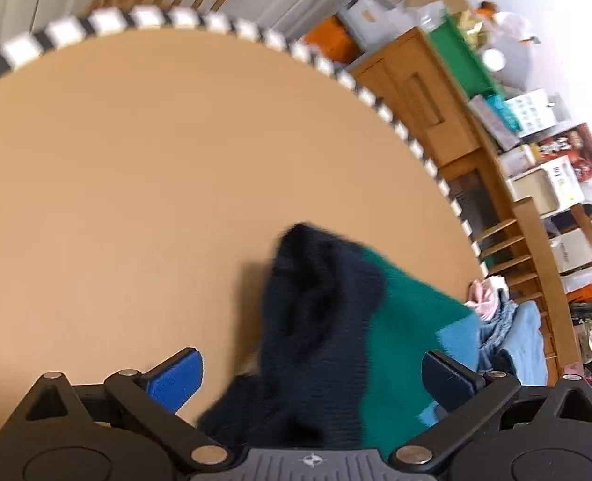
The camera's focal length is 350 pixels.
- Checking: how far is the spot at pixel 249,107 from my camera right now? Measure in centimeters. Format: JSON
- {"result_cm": 32.6}
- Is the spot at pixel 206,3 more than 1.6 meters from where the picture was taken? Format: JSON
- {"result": false}
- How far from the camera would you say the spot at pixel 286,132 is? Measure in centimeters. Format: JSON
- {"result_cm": 34.9}
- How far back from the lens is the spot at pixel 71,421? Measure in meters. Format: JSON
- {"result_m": 0.060}
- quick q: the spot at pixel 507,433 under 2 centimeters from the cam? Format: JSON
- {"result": false}
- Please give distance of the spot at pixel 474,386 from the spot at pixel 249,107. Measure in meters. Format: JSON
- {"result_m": 0.311}
